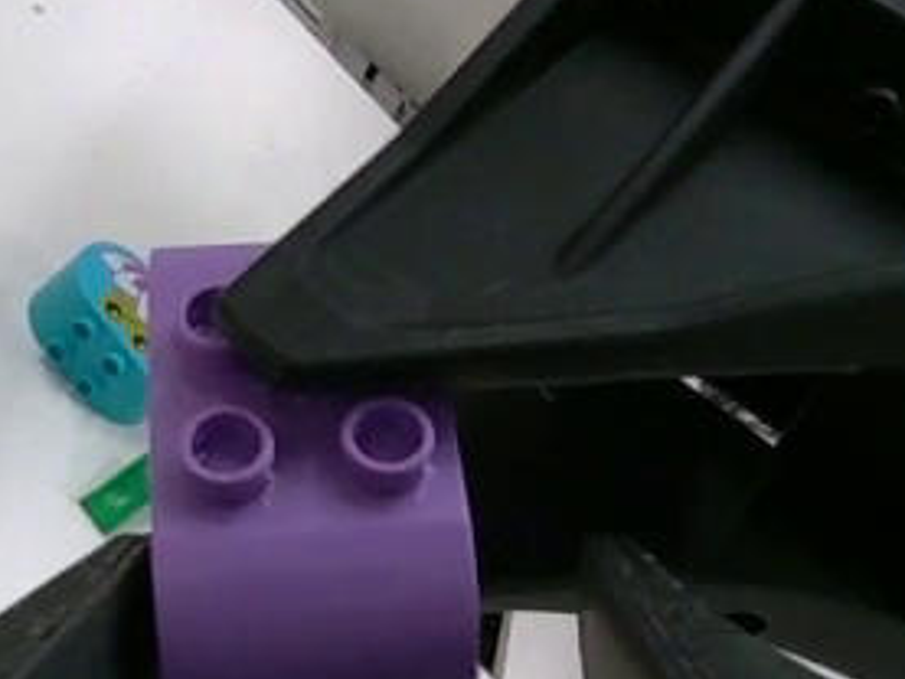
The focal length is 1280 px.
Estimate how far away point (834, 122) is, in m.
0.15
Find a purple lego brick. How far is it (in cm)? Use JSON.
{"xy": [315, 563], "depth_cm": 12.4}
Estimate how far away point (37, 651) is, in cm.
10.4
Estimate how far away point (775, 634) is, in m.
0.19
